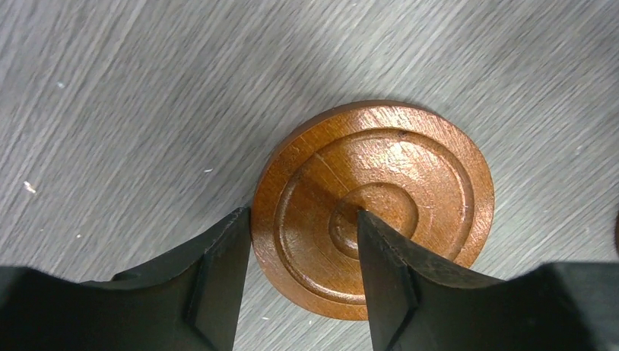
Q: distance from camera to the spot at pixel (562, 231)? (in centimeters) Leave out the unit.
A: 16.7
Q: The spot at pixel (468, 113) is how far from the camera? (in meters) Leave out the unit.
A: 0.139
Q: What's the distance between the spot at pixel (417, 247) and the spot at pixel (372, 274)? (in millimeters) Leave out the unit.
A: 21
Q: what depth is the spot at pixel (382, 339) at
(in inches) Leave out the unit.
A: 3.8
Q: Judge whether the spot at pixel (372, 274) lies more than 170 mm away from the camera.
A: Nope
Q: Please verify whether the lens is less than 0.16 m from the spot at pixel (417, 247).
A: Yep
